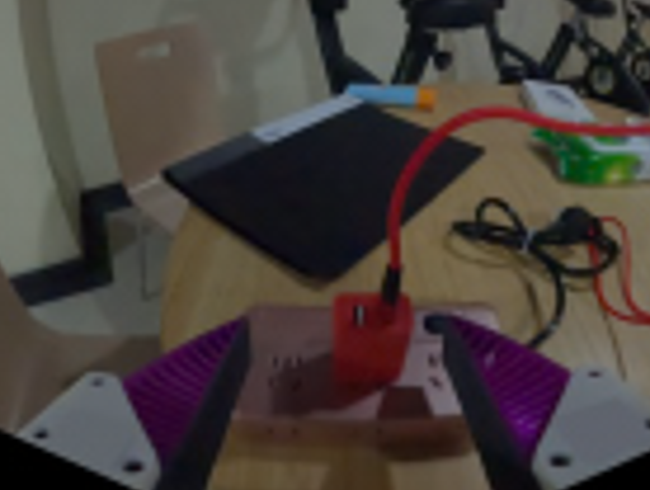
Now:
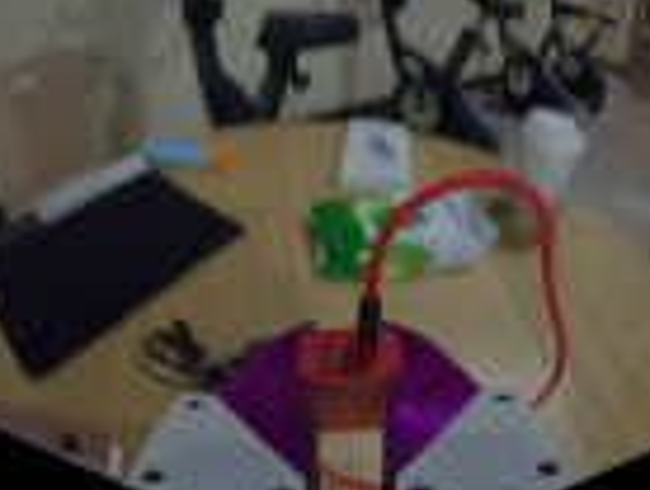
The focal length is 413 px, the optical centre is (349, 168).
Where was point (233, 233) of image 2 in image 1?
[477, 153]
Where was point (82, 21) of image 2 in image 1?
[193, 8]
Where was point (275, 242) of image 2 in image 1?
[513, 159]
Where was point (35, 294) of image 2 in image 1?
[287, 200]
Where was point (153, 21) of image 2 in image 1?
[265, 12]
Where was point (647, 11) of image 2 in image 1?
out of view
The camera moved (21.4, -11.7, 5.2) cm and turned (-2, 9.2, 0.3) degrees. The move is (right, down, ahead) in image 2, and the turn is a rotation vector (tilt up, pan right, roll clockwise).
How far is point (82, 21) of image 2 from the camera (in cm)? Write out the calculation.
Same point in image 1: (193, 8)
Lens distortion: too large to triangulate
Estimated depth: about 140.3 cm
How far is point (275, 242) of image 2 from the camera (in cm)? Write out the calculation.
Same point in image 1: (513, 159)
Lens distortion: too large to triangulate
Estimated depth: about 47.3 cm
